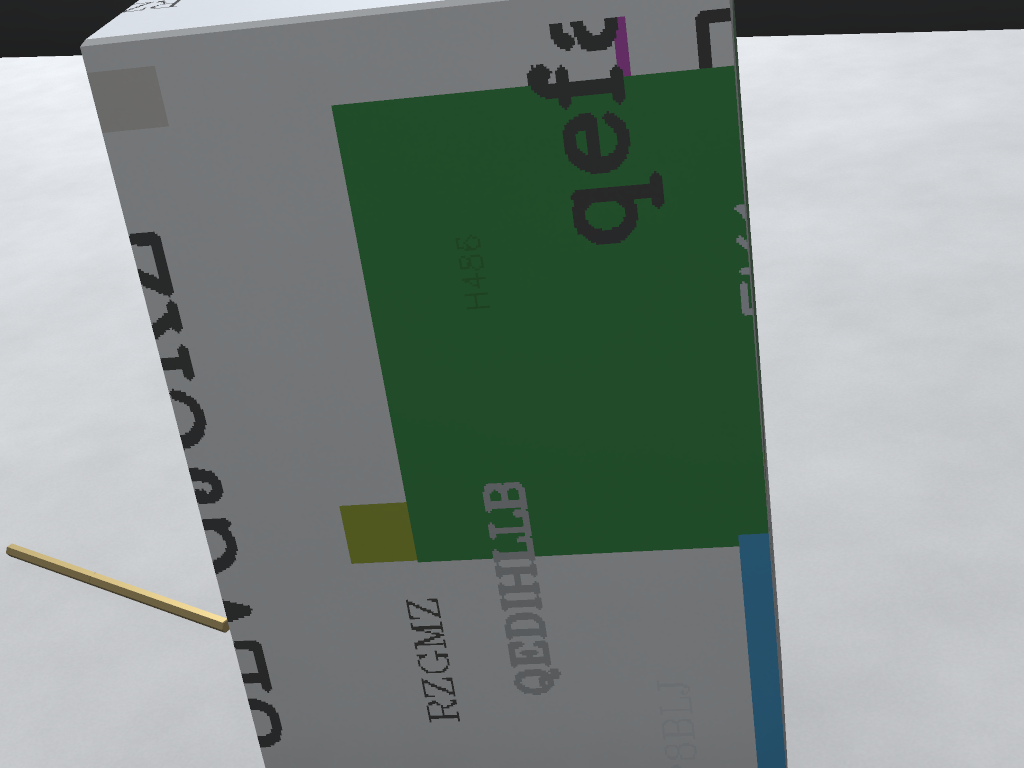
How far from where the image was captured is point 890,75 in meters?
0.719

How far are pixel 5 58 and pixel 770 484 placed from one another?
744mm

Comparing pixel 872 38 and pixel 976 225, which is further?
pixel 872 38

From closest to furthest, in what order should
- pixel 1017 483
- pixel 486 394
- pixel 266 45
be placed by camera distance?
pixel 266 45 → pixel 486 394 → pixel 1017 483

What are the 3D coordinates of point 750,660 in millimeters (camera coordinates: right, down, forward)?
(40, 47, 268)

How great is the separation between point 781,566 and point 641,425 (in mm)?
140

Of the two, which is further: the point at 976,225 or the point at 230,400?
the point at 976,225

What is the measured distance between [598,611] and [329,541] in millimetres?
47

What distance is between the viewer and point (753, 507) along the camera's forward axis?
255mm

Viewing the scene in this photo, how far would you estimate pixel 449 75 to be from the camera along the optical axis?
0.228 m

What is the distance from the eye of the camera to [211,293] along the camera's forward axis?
0.249 metres

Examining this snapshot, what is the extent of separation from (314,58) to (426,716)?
0.392 ft

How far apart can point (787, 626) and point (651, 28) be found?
176mm

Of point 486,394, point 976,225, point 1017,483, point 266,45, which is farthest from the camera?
point 976,225

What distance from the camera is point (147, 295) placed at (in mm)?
250

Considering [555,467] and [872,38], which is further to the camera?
[872,38]

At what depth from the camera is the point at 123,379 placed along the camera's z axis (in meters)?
0.529

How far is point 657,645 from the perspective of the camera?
26.9cm

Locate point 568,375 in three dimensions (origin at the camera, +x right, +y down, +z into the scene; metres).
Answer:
(0.009, -0.001, 0.248)

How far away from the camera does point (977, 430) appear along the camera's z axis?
423mm

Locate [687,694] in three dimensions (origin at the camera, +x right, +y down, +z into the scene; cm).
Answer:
(3.0, 5.4, 27.3)

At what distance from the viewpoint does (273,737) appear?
288 millimetres
